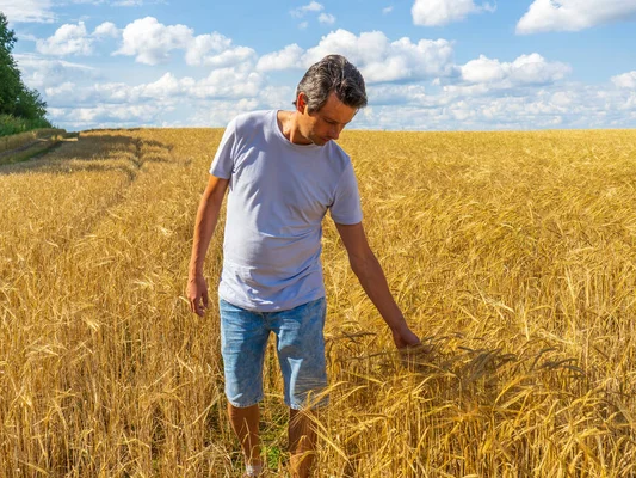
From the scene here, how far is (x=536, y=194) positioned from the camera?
23.0 feet

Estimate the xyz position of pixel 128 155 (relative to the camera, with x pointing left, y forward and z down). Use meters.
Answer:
(6.00, 19.07, -2.62)

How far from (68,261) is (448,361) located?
10.9 feet

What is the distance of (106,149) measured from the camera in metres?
21.1

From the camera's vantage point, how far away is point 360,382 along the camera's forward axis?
2446 mm

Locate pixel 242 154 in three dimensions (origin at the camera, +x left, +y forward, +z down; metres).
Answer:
(0.27, 2.21, -0.31)

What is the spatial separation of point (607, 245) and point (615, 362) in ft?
6.96

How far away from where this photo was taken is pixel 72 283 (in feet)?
13.3

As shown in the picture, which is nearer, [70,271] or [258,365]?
[258,365]

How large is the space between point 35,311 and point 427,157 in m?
12.4

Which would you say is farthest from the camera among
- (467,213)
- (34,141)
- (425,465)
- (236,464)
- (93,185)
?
(34,141)

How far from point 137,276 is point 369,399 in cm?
255

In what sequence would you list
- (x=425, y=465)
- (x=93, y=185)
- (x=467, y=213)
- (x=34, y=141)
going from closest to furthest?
(x=425, y=465) < (x=467, y=213) < (x=93, y=185) < (x=34, y=141)

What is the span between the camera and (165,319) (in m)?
3.50

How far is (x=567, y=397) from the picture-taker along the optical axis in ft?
7.54

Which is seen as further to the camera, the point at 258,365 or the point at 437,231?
the point at 437,231

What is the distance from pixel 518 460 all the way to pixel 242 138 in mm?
1484

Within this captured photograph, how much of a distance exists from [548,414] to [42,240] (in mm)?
5090

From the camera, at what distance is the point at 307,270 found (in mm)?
2193

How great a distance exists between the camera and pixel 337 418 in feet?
7.29

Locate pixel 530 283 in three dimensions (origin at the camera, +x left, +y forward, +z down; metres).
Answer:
(-1.47, 4.25, 0.31)

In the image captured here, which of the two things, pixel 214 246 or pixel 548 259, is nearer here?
pixel 548 259

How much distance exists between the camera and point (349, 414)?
2.06 meters
